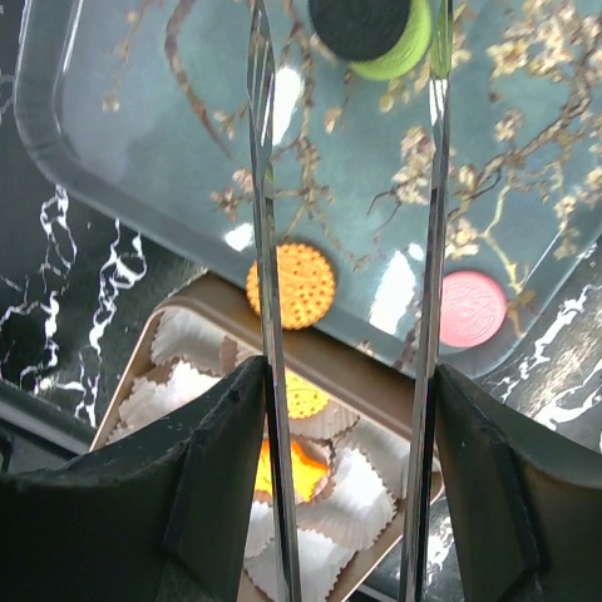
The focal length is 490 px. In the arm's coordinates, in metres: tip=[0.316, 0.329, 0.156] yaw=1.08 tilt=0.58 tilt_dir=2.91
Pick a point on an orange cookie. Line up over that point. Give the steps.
Orange cookie: at (290, 285)
Spot straight below the gripper: (391, 265)
Error right in the image: about -0.053 m
Error up in the image: about -0.007 m
Image right, in the arm's axes = (cos(yaw), sin(yaw)) = (cos(1.08), sin(1.08)) = (0.471, 0.882)
Image up, in the arm's axes = (-sin(yaw), cos(yaw)) = (-0.882, 0.471)
Move = error right * image right + error up * image up = -0.053 * (0.471, 0.882) + (-0.007) * (-0.882, 0.471) = (-0.019, -0.050) m
New position = tip + move = (0.316, 0.329) + (-0.019, -0.050) = (0.297, 0.279) m
Length of the move = sqrt((-0.019)^2 + (-0.050)^2) = 0.053 m
Lined up already (within 0.02 m)? 0.053 >= 0.02, so no
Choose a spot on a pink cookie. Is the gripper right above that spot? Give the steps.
Pink cookie: at (470, 310)
Spot straight below the gripper: (391, 265)
Error right in the image: about 0.045 m
Error up in the image: about -0.023 m
Image right, in the arm's axes = (cos(yaw), sin(yaw)) = (cos(1.08), sin(1.08)) = (0.471, 0.882)
Image up, in the arm's axes = (-sin(yaw), cos(yaw)) = (-0.882, 0.471)
Move = error right * image right + error up * image up = 0.045 * (0.471, 0.882) + (-0.023) * (-0.882, 0.471) = (0.041, 0.029) m
New position = tip + move = (0.316, 0.329) + (0.041, 0.029) = (0.357, 0.358) m
Length of the move = sqrt(0.041^2 + 0.029^2) = 0.050 m
Lined up (within 0.02 m)? 0.050 >= 0.02, so no
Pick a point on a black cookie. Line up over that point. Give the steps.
Black cookie: at (361, 24)
Spot straight below the gripper: (391, 265)
Error right in the image: about -0.011 m
Error up in the image: about 0.116 m
Image right, in the arm's axes = (cos(yaw), sin(yaw)) = (cos(1.08), sin(1.08)) = (0.471, 0.882)
Image up, in the arm's axes = (-sin(yaw), cos(yaw)) = (-0.882, 0.471)
Move = error right * image right + error up * image up = -0.011 * (0.471, 0.882) + 0.116 * (-0.882, 0.471) = (-0.107, 0.045) m
New position = tip + move = (0.316, 0.329) + (-0.107, 0.045) = (0.209, 0.374) m
Length of the move = sqrt((-0.107)^2 + 0.045^2) = 0.116 m
Lined up already (within 0.02 m)? 0.116 >= 0.02, so no
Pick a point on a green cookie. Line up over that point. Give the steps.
Green cookie: at (409, 52)
Spot straight below the gripper: (391, 265)
Error right in the image: about 0.009 m
Error up in the image: about 0.107 m
Image right, in the arm's axes = (cos(yaw), sin(yaw)) = (cos(1.08), sin(1.08)) = (0.471, 0.882)
Image up, in the arm's axes = (-sin(yaw), cos(yaw)) = (-0.882, 0.471)
Move = error right * image right + error up * image up = 0.009 * (0.471, 0.882) + 0.107 * (-0.882, 0.471) = (-0.090, 0.058) m
New position = tip + move = (0.316, 0.329) + (-0.090, 0.058) = (0.226, 0.387) m
Length of the move = sqrt((-0.090)^2 + 0.058^2) = 0.107 m
Lined up already (within 0.02 m)? 0.107 >= 0.02, so no
